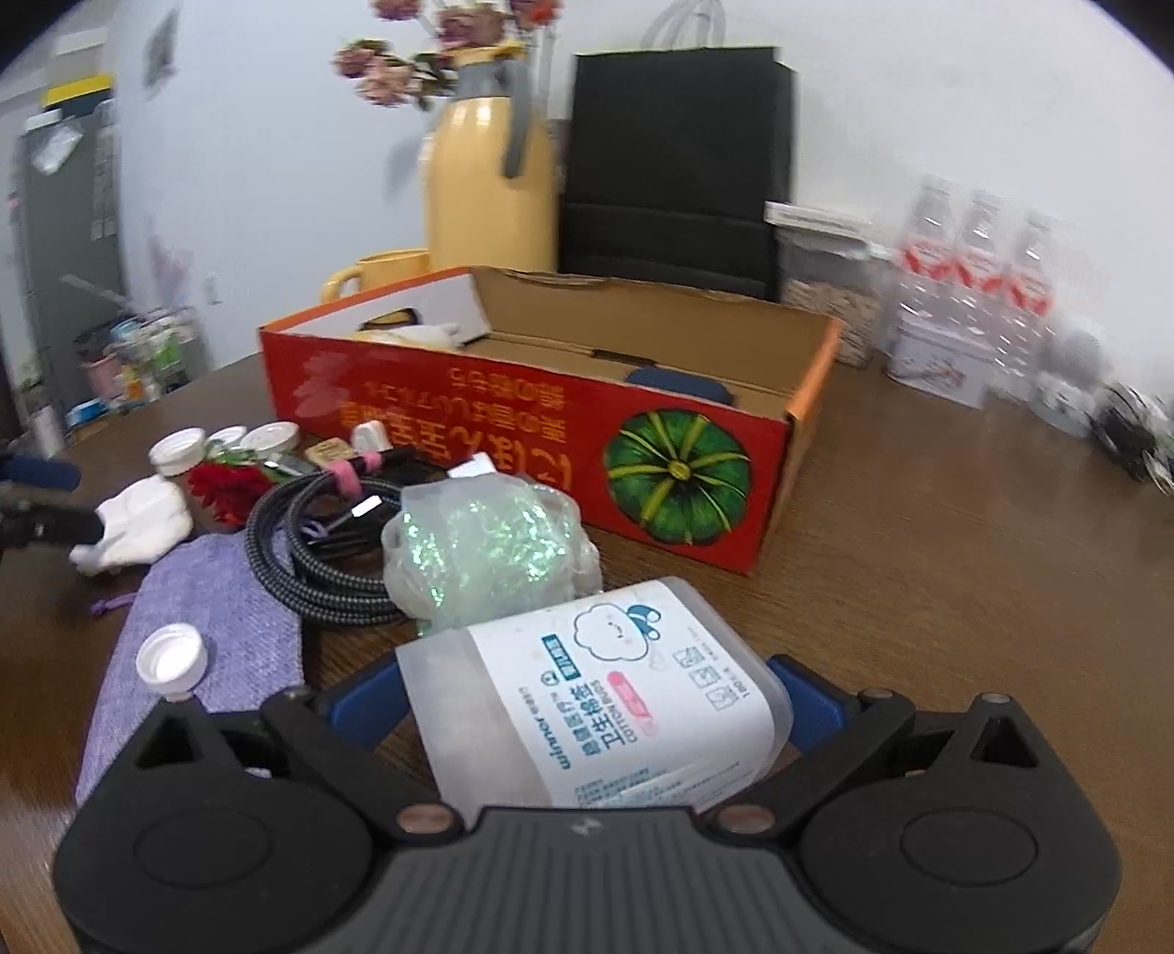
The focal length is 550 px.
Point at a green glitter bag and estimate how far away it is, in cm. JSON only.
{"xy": [483, 557], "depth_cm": 14.8}
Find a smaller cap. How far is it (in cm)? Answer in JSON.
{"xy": [172, 657], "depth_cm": 15.3}
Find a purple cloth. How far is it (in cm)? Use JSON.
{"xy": [213, 630], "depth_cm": 17.2}
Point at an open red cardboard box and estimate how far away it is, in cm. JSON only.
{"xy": [513, 410], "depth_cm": 22.7}
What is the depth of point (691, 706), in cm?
10.2
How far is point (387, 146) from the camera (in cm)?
75.9
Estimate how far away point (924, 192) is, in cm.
43.1
